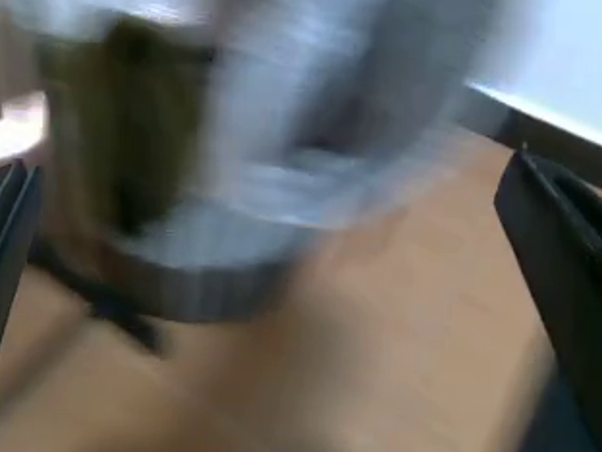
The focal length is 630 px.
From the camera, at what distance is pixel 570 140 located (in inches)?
52.66

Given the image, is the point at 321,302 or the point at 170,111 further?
the point at 321,302

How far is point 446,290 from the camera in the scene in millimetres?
1074

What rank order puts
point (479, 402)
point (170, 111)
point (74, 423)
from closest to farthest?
point (170, 111) → point (74, 423) → point (479, 402)

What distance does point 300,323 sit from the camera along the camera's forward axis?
0.96m

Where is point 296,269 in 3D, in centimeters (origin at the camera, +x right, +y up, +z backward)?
(-1.2, -6.5, -96.9)

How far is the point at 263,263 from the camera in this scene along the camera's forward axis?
83.4cm

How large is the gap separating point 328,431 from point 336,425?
15 mm

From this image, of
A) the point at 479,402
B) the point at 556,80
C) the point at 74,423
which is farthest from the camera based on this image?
the point at 556,80

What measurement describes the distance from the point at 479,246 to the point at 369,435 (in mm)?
424

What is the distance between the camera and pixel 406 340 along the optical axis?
99.5cm

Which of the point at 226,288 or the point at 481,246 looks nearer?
the point at 226,288

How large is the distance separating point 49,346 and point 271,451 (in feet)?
1.11

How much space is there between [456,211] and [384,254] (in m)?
0.20

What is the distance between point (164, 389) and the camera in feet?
2.82

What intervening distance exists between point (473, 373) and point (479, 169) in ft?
1.47

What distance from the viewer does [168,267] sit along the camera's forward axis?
30.78 inches

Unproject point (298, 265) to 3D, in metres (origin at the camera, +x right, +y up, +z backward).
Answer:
(-0.010, -0.059, -0.973)

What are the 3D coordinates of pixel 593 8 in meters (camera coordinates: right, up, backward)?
(0.507, 0.383, -1.162)

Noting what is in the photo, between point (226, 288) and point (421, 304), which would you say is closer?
point (226, 288)

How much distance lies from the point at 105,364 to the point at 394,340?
43.2 cm

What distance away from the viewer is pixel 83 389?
833 mm

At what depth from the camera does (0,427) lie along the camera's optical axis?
2.560 ft
